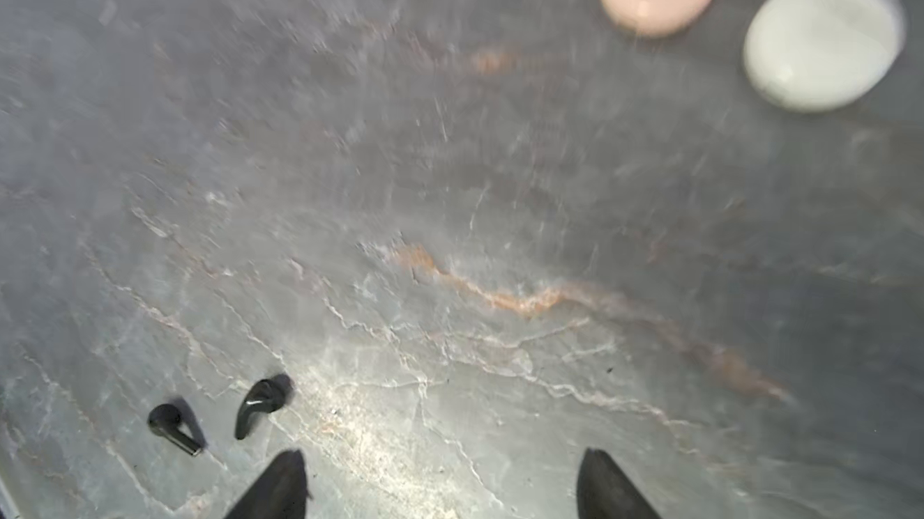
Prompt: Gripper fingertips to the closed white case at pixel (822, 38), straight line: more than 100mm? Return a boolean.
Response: true

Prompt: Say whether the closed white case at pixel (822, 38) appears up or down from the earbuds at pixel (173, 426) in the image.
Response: up

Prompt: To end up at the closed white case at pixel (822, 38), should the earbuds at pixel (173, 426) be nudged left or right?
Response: right

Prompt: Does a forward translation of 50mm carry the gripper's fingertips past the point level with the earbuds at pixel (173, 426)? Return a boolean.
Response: false

